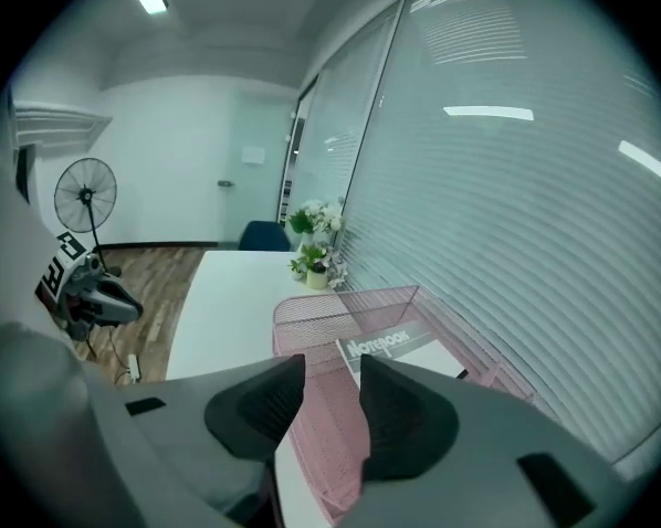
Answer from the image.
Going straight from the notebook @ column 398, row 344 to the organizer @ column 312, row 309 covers 0.154 m.
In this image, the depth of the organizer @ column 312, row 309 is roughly 0.259 m.
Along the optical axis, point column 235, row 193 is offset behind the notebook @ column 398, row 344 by 1.985 m.
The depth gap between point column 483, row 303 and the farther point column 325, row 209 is 0.424 m.
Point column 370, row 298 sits 0.307 m from the camera.
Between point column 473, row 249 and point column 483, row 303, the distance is 0.114 m.
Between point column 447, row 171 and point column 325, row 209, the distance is 0.470 m.
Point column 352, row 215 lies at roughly 0.684 m from the camera.
